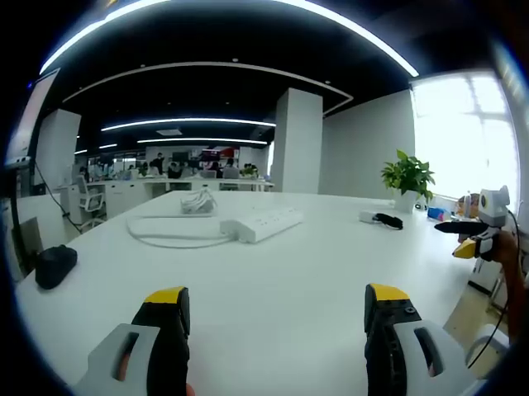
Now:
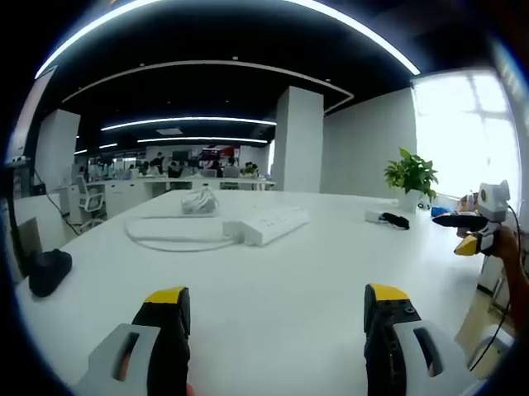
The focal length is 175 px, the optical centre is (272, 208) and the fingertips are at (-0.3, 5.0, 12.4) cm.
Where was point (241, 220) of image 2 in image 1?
[237, 220]
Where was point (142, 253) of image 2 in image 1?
[144, 250]
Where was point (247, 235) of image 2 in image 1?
[241, 233]
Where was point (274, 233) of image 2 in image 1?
[267, 232]
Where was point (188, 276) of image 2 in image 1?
[188, 274]
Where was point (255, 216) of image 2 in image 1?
[252, 216]
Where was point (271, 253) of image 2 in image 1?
[266, 251]
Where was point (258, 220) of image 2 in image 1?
[253, 220]
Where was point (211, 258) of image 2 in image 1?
[207, 254]
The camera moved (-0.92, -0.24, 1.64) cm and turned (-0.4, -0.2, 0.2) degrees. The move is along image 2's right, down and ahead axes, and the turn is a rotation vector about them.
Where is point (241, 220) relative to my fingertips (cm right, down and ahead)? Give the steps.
Same point in image 1: (237, 220)
Lens distortion: small
Without the rotation = (237, 220) rotated by (0.4, 0.2, -0.2) degrees = (238, 219)
Parallax in x = 238 - 241 = -3 px, too small to triangulate
Depth by eye: about 29.4 cm
Right of the camera = (x - centre x) * depth / focal length = (241 - 272) * 29.4 / 175 = -5.2 cm
Down from the camera = (y - centre y) * depth / focal length = (220 - 208) * 29.4 / 175 = 2.0 cm
From the fingertips = (right, down, depth) - fingertips = (-5.2, 2.0, 29.4) - (-0.3, 5.0, 12.4) = (-4.9, -3.0, 17.0) cm
Between the fingers? no
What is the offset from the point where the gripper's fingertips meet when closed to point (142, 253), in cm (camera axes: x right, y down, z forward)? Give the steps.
Same point in image 1: (144, 250)
Lens distortion: too large to triangulate
Depth by eye: about 19.0 cm
Right of the camera: about -18.3 cm
Down from the camera: about 6.3 cm
From the fingertips = (right, down, depth) - fingertips = (-18.3, 6.3, 19.0) - (-0.3, 5.0, 12.4) = (-18.0, 1.3, 6.6) cm
Between the fingers? no
